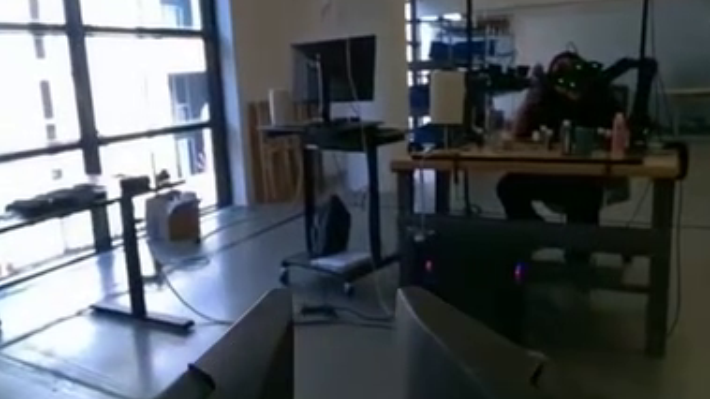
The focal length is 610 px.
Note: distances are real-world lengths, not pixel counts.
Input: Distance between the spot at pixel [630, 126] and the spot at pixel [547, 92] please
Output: 15.5 in.
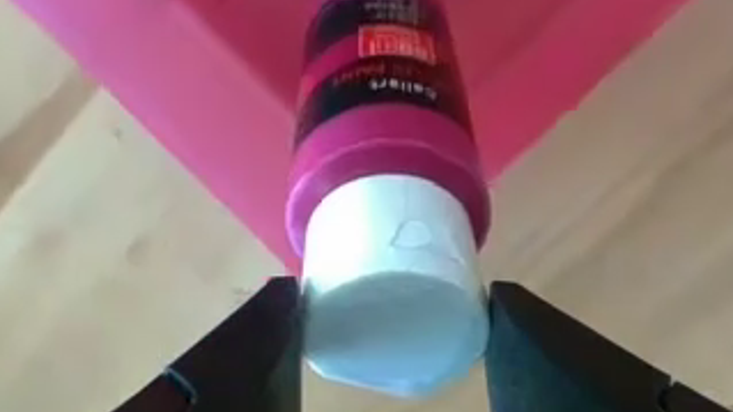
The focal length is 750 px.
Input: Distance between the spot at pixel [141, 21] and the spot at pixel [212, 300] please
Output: 4.0 in.
